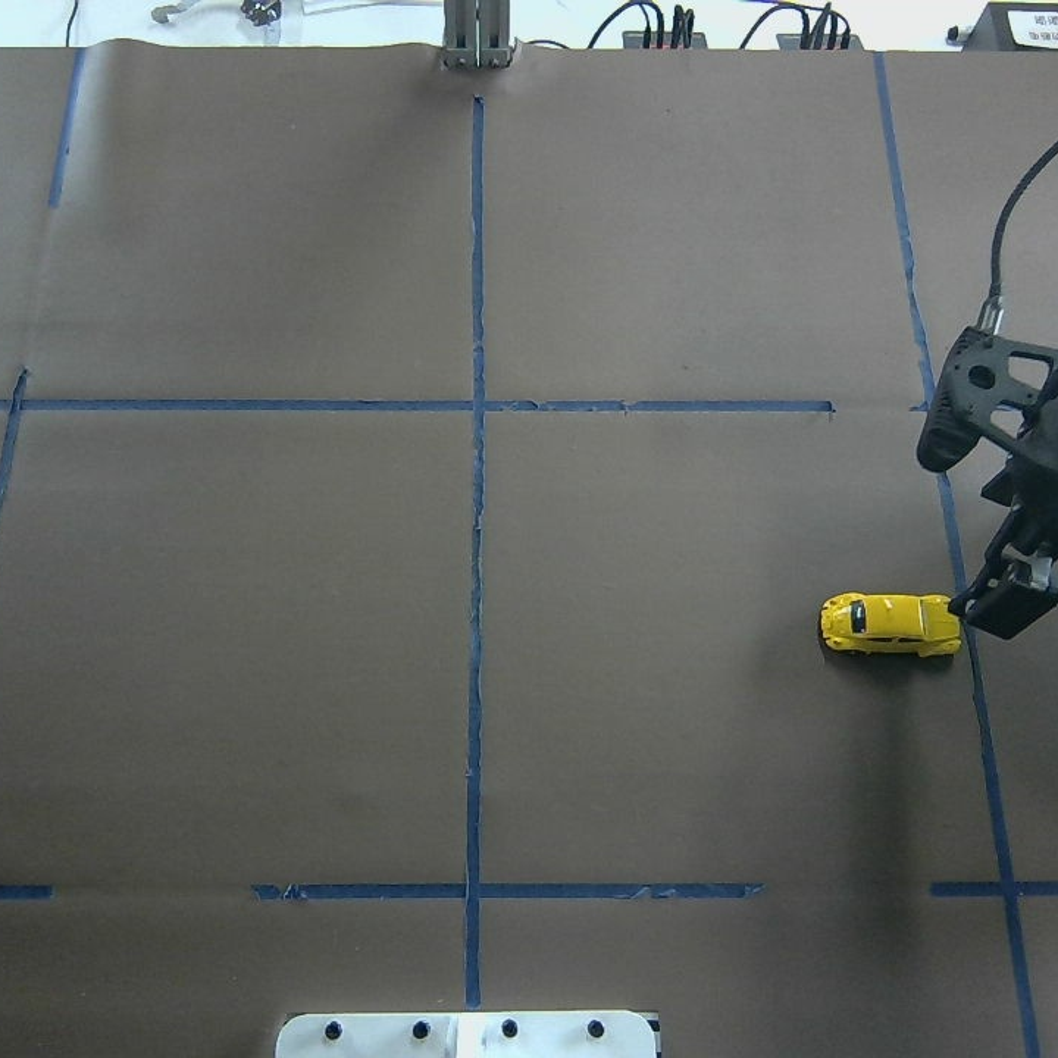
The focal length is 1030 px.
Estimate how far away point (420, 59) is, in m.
1.029
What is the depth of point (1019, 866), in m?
0.765
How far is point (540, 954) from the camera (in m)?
0.739
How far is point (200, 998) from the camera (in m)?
0.730
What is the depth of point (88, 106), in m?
1.006
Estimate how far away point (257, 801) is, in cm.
77.8
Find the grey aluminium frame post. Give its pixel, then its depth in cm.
(476, 34), 99.1 cm
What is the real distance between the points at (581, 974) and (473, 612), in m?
0.281
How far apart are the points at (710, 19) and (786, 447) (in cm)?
60.2
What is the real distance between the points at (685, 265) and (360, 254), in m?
0.300
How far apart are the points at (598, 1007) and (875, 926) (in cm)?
21.3
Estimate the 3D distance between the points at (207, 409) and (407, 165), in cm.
30.9
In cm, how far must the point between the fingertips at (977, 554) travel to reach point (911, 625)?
11.3
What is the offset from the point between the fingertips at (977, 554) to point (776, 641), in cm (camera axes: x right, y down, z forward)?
-10.1, 7.3, 12.9
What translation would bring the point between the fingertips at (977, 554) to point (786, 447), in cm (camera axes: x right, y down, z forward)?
-7.5, -8.8, 19.4
